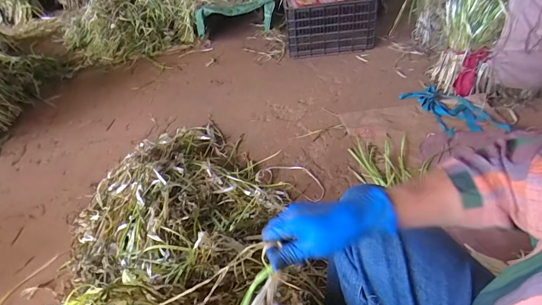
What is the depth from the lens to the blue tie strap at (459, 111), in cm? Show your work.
Edge pixels: (399, 97), (512, 127)
Real size across the line of sight ≈ 47.5 cm
Apparent size = √((512 − 399)² + (127 − 97)²) = 117 px
Focal length ≈ 320 px
Distance = focal length × real size / apparent size = 320 × 47.5 / 117 = 129.9 cm
